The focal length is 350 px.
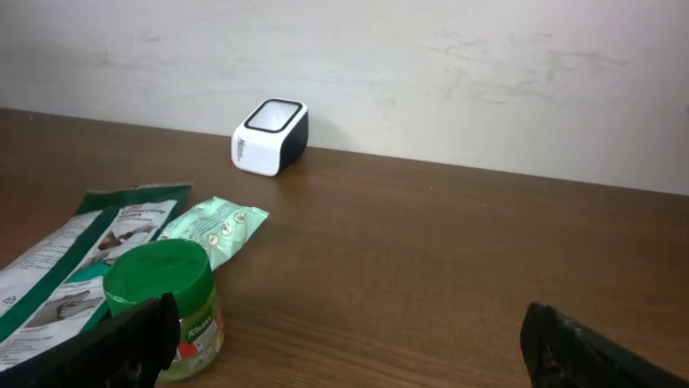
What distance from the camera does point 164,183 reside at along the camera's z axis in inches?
20.39

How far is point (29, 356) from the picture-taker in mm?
254

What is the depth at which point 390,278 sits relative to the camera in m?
0.36

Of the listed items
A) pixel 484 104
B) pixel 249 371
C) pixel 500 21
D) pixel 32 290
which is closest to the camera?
pixel 249 371

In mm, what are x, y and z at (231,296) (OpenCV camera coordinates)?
(-103, 98, 328)

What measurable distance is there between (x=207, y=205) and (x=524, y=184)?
47.3 cm

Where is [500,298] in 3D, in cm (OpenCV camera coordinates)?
(15.5, 10.3, 34.0)

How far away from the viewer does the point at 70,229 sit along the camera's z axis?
37.7 cm

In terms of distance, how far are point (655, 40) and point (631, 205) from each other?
22.6cm

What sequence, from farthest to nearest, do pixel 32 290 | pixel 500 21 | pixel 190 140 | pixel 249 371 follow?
pixel 190 140, pixel 500 21, pixel 32 290, pixel 249 371

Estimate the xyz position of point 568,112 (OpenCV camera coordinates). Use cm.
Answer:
(34.6, -12.2, 52.7)

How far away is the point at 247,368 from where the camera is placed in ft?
0.87

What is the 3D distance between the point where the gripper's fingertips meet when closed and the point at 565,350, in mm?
53

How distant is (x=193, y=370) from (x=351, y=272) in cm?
16.9

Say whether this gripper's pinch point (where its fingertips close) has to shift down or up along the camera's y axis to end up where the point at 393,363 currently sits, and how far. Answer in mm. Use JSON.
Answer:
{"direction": "down", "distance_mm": 100}

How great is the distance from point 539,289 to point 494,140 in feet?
0.96

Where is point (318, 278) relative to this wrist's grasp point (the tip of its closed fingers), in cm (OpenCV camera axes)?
(-2.3, 5.2, 25.9)

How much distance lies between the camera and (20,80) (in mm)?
758

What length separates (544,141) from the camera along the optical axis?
1.824ft

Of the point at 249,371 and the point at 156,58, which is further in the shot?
the point at 156,58

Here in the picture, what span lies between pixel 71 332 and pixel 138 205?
0.16m

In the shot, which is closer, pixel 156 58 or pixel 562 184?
pixel 562 184

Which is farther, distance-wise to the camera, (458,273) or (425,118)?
(425,118)

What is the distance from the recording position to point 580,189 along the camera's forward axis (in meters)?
0.55

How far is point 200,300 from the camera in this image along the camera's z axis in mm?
233

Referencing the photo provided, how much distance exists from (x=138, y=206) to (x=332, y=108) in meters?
0.35

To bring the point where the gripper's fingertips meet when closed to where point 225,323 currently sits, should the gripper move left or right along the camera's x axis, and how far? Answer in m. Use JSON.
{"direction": "left", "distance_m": 0.100}
